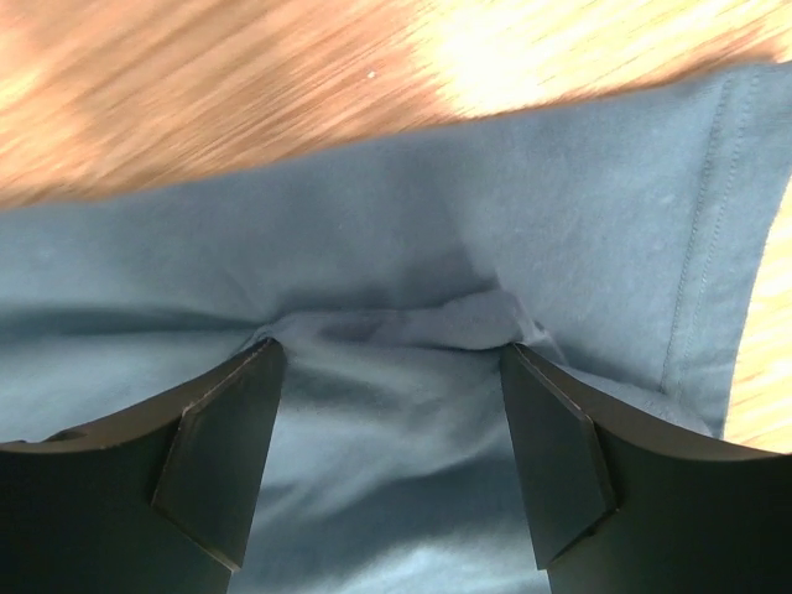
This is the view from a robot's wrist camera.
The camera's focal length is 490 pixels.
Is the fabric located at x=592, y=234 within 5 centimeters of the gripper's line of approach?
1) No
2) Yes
1
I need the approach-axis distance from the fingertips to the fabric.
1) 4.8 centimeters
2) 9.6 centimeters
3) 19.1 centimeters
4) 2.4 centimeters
4
